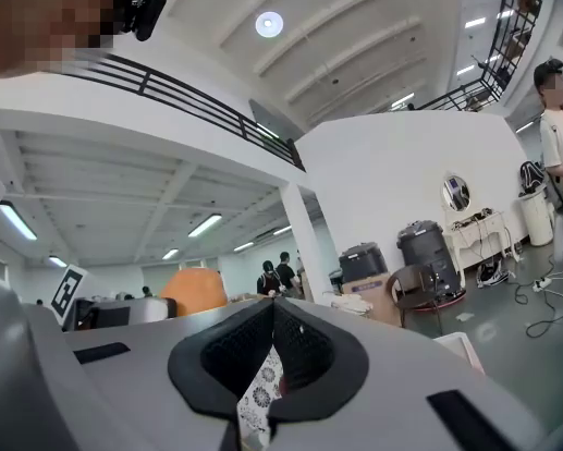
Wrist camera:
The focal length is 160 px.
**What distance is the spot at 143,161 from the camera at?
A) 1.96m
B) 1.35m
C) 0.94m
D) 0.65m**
B

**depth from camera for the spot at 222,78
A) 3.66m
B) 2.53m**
B

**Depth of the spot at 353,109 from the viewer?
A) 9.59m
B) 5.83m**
B

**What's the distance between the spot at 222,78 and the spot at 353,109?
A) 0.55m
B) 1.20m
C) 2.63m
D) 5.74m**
D

